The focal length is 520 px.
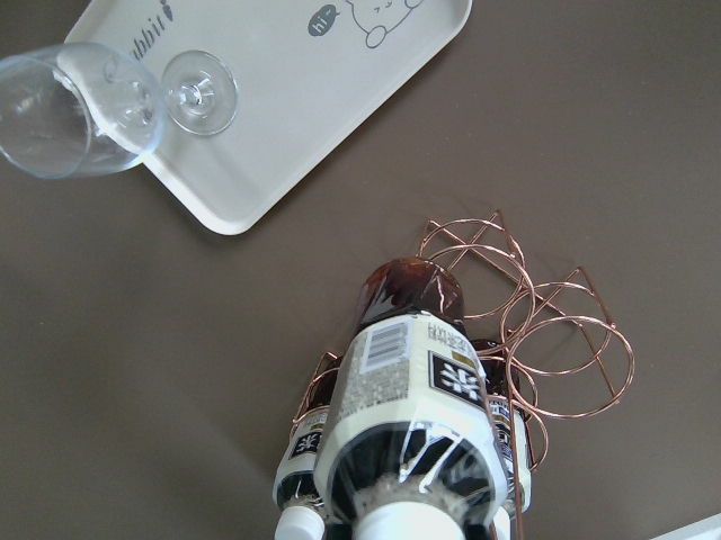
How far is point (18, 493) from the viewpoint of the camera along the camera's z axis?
0.703m

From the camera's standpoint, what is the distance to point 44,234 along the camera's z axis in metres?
0.534

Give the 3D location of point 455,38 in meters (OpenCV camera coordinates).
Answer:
(0.072, -0.177, 0.401)

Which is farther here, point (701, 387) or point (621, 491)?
point (621, 491)

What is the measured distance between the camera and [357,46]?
41.4 centimetres

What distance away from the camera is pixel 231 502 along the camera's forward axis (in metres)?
0.638

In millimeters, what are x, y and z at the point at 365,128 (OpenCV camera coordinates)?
(3, -118, 439)

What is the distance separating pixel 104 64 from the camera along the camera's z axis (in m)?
0.292

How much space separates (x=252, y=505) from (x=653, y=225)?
536 millimetres

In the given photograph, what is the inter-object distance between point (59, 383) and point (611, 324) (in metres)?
0.602

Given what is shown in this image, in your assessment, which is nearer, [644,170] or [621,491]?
[644,170]

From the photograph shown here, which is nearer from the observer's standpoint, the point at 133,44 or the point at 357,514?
the point at 357,514

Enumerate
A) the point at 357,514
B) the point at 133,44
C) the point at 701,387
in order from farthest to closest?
the point at 701,387, the point at 133,44, the point at 357,514

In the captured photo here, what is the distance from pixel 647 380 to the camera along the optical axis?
48.4cm

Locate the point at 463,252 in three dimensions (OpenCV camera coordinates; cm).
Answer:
(9.0, -1.4, 46.3)

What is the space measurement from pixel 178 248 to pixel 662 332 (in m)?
0.458

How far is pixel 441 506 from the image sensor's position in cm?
14.5

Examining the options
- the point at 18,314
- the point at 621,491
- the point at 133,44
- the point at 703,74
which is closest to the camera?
the point at 703,74

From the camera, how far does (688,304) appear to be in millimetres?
449

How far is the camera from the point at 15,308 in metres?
0.579

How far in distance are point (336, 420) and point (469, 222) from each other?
31.2 cm

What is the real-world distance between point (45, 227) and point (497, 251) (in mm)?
448

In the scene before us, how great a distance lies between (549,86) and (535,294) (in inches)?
6.97
